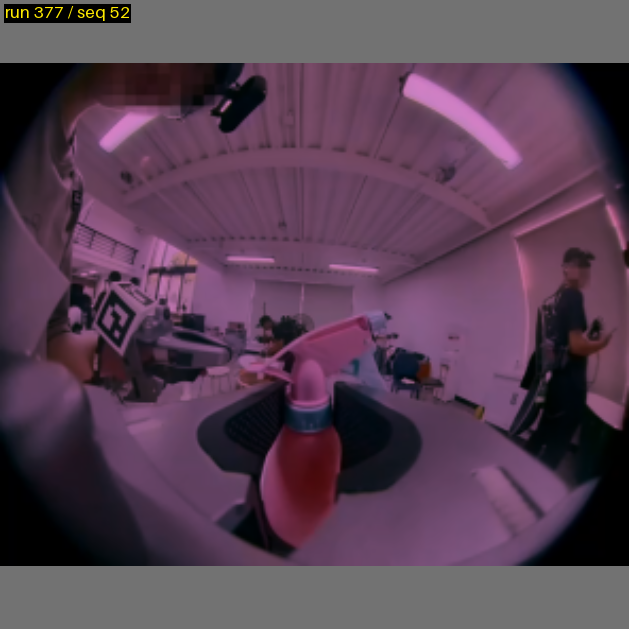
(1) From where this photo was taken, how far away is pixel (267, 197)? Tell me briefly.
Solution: 1.68 m, roughly.
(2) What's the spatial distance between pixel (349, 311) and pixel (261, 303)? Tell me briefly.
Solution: ~2.89 m
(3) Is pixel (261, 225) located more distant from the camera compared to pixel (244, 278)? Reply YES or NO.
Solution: NO.
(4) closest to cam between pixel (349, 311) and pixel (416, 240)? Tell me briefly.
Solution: Pixel (416, 240), it seems.
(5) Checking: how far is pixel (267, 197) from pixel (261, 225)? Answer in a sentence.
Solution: I'd say 0.75 m.
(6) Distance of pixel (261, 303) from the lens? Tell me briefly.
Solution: Maybe 4.71 m.
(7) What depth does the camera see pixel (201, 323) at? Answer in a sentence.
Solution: Pixel (201, 323) sits about 4.19 m away.
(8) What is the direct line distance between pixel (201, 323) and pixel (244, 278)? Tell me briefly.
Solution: Looks like 2.03 m.
